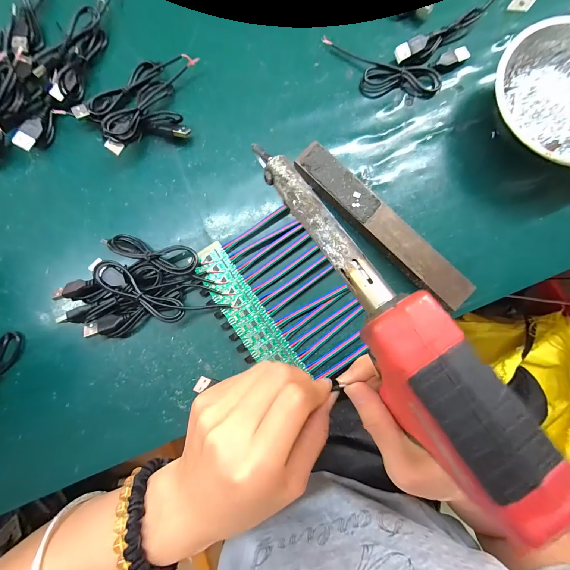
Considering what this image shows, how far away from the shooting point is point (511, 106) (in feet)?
0.815

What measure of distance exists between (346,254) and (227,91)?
0.250 metres

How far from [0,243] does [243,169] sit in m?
0.240

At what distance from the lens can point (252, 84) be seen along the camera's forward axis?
0.266 metres

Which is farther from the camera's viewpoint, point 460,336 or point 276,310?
point 276,310

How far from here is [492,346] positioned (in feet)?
2.444

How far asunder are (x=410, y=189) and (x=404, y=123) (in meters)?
0.066

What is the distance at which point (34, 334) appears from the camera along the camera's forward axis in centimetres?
24.6

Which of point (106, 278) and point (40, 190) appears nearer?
point (106, 278)

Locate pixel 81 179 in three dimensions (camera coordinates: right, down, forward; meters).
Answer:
(-0.197, -0.103, 0.260)

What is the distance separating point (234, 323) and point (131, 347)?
9.7 cm

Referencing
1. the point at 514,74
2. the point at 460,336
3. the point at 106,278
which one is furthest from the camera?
the point at 514,74

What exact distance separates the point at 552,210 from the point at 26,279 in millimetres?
493

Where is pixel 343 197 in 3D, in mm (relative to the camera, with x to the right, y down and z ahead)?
(51, -76, 232)

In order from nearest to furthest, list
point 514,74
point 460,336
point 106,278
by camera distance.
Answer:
point 460,336
point 106,278
point 514,74

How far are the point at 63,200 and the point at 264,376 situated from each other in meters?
0.261

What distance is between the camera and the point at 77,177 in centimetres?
26.1

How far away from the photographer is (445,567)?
0.189m

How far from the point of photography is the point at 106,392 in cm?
23.8

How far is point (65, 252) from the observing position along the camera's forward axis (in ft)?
0.827

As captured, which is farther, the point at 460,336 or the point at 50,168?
the point at 50,168

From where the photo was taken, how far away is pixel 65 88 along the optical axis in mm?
251

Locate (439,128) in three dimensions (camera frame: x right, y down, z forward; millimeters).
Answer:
(149, -151, 258)
